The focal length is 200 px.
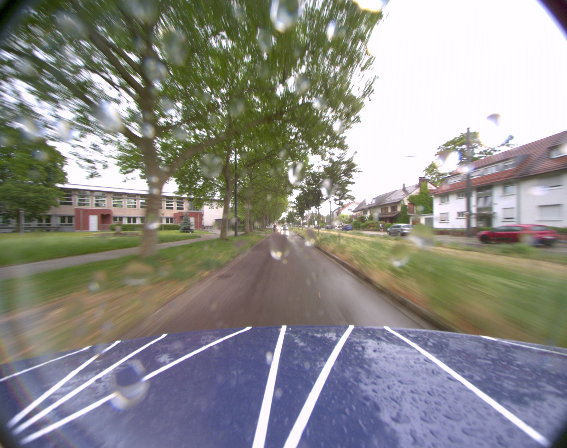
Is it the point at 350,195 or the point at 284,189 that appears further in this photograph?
the point at 284,189

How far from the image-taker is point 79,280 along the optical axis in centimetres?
537

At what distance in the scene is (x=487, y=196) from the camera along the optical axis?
24145 mm

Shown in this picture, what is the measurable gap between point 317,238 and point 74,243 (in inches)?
591

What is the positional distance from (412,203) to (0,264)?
50555 millimetres

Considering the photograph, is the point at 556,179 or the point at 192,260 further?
the point at 556,179

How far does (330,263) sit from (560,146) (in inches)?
1067

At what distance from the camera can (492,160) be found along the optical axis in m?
27.3

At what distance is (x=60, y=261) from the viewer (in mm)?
8389

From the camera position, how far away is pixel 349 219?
60.1m

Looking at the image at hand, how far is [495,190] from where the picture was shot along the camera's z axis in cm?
2320

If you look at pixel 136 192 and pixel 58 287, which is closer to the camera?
pixel 58 287

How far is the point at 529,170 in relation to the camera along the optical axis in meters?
20.1

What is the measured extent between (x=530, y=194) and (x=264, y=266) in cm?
2839

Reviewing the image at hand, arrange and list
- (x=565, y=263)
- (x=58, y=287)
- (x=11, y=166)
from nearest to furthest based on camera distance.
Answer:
(x=58, y=287)
(x=565, y=263)
(x=11, y=166)

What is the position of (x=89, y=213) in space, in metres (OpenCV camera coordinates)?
(-32.58, -2.12, 33.24)

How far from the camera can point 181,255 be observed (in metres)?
9.99

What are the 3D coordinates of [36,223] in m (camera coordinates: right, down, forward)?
(-43.26, -0.49, 34.77)

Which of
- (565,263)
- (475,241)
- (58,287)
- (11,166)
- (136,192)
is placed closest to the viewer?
(58,287)

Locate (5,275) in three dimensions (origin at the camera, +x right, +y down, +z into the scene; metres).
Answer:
(-8.63, 1.52, 6.15)

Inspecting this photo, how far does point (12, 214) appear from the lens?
30827 mm

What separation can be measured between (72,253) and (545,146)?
40554mm

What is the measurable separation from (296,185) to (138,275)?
83.4ft
